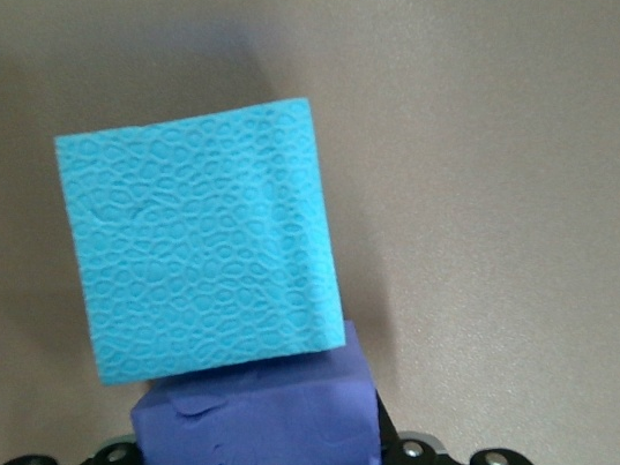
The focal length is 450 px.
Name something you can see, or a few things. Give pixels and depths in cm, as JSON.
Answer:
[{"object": "light blue block", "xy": [201, 246], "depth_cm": 10.1}, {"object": "purple block", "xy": [256, 443], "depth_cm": 10.7}]

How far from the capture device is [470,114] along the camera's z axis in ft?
0.525

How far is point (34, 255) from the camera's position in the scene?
165mm

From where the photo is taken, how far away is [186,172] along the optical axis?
10.1 centimetres

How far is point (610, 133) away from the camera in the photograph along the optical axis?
0.160m

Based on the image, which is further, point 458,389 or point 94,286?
point 458,389

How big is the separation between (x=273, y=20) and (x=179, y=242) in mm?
98

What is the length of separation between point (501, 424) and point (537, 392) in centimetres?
1.8

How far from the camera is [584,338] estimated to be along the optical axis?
0.164m

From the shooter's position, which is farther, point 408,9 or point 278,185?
point 408,9

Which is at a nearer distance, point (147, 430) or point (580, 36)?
point (147, 430)

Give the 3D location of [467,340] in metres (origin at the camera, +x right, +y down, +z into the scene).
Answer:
(0.058, 0.040, 0.164)

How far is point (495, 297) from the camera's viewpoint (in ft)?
0.536

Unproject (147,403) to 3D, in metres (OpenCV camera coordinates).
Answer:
(-0.040, 0.042, 0.109)

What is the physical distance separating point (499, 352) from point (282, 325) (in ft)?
0.333

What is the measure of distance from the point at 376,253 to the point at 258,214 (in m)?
0.073

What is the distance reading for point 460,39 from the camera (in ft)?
0.520

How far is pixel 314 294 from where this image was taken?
0.333ft
